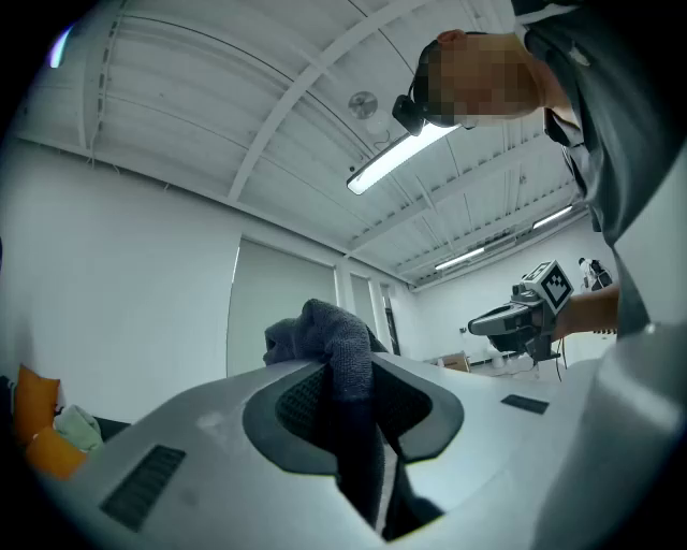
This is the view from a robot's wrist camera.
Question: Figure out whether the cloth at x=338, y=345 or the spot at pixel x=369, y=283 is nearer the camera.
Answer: cloth at x=338, y=345

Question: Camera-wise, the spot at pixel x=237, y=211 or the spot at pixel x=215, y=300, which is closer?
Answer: spot at pixel x=215, y=300

